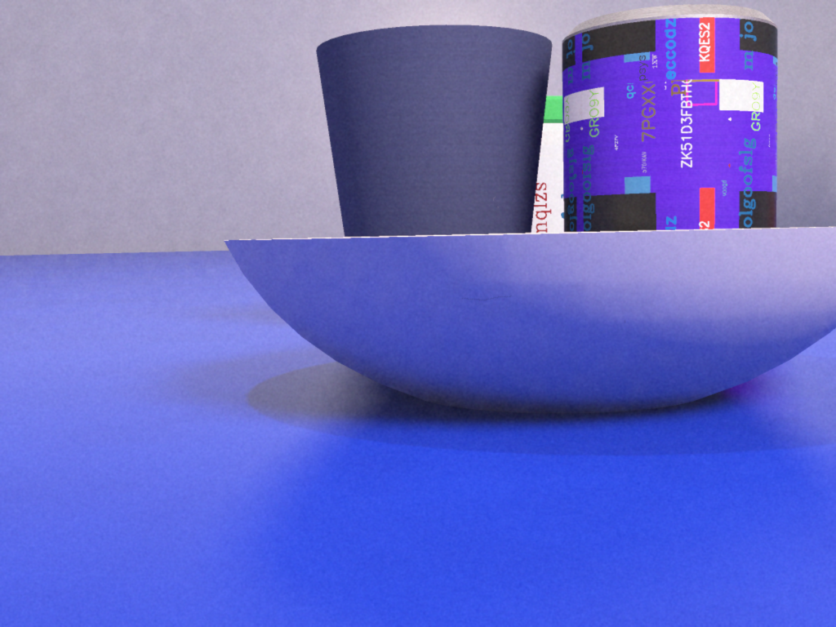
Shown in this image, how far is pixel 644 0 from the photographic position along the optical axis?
3.331 m

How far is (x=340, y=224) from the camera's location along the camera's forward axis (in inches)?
130.94

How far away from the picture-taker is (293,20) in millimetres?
3264

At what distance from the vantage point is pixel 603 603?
101 mm

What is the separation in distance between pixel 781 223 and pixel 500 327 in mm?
3490

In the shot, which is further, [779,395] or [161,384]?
[161,384]

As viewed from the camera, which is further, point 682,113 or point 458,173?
point 458,173

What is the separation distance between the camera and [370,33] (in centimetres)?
34.7

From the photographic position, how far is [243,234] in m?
3.309

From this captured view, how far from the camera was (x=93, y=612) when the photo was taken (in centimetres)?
10.2

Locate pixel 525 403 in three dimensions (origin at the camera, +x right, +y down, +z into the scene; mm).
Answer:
(22, 18, 201)

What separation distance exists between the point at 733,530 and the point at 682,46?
8.90 inches

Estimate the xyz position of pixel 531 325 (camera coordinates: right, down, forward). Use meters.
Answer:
(0.020, 0.002, 0.174)

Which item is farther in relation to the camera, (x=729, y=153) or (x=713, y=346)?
(x=729, y=153)

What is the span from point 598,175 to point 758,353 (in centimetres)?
15.1

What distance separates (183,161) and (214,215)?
204 millimetres

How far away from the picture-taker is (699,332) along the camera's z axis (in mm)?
177
